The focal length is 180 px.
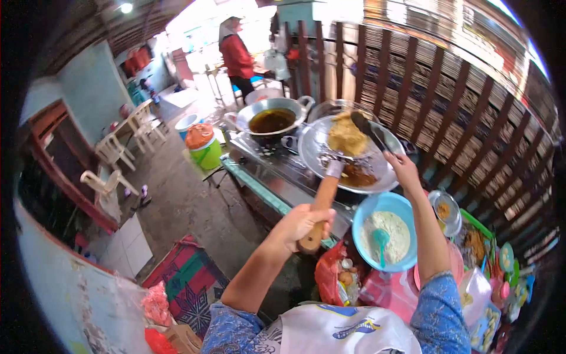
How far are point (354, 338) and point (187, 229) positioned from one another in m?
1.722

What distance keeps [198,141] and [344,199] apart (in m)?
0.901

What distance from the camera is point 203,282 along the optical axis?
1197 millimetres

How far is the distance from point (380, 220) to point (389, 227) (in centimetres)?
4.6

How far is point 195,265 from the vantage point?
50.74 inches

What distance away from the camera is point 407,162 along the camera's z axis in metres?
0.347

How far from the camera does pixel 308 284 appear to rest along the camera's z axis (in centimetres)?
124.8

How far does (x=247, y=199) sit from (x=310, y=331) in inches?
40.20

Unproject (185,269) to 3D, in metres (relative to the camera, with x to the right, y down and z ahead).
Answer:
(-0.905, 0.748, 1.255)

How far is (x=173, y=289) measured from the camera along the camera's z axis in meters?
1.151

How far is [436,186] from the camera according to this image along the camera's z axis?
3.290 feet

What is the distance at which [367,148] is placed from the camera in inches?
21.41

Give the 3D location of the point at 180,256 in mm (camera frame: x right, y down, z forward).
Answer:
(-988, 657, 1329)

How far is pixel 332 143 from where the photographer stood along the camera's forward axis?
55.1 cm

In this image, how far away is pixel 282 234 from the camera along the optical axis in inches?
10.73

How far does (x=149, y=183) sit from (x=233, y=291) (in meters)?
2.538

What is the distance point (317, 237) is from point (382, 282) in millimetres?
441

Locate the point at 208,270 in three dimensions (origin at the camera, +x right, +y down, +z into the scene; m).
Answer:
(-0.674, 0.712, 1.269)
